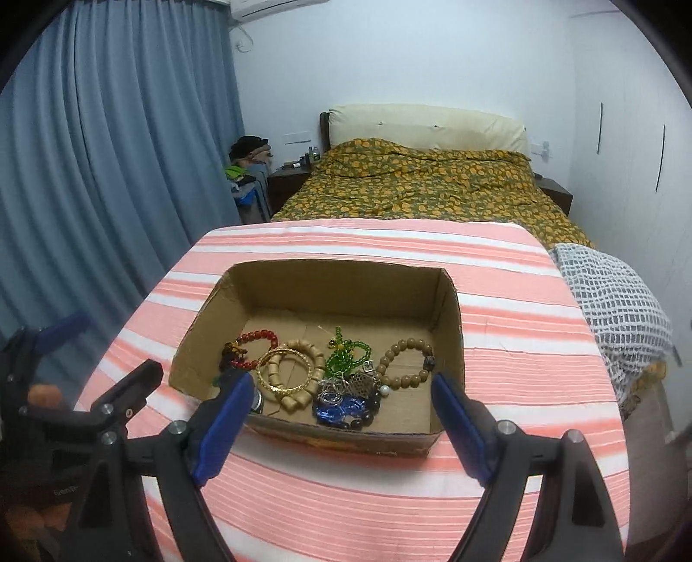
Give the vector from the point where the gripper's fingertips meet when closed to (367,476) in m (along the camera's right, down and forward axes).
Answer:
(0.026, 0.142, 0.096)

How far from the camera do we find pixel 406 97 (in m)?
1.661

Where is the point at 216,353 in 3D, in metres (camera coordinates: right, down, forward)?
(-0.169, 0.074, 0.329)

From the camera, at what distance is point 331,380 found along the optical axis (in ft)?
0.966

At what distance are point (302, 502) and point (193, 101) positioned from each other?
6.989 feet

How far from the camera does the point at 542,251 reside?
1.519 feet

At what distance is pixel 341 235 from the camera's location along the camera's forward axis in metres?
0.568

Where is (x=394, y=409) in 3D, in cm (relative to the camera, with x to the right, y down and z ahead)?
(5.9, 12.3, 27.5)

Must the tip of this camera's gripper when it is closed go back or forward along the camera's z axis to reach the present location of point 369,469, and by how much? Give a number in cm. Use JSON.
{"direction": "forward", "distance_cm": 10.1}

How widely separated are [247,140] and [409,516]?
8.830 ft

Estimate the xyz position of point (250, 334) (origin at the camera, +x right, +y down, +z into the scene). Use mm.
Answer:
(-130, 51, 365)

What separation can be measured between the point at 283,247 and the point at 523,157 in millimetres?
2135

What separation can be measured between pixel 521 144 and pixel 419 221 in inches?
78.12

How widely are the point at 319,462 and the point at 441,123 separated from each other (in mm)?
2236

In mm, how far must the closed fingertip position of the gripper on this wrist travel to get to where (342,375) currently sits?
179

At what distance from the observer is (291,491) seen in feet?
0.714

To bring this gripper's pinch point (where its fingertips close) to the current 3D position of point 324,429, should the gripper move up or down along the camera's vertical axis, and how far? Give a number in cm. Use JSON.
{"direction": "down", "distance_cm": 6.7}

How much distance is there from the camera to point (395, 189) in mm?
1497

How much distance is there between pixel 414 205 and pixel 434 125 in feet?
3.142

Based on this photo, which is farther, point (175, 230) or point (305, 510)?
point (175, 230)

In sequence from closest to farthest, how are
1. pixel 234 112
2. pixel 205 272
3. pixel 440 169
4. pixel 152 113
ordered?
pixel 205 272, pixel 152 113, pixel 440 169, pixel 234 112

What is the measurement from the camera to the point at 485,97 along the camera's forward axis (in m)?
1.471

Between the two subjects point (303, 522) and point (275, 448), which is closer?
point (303, 522)

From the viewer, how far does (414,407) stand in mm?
273

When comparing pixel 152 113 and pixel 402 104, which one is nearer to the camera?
pixel 152 113

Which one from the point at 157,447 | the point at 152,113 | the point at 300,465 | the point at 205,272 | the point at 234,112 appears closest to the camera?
the point at 157,447

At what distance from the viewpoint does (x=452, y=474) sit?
21.0 cm
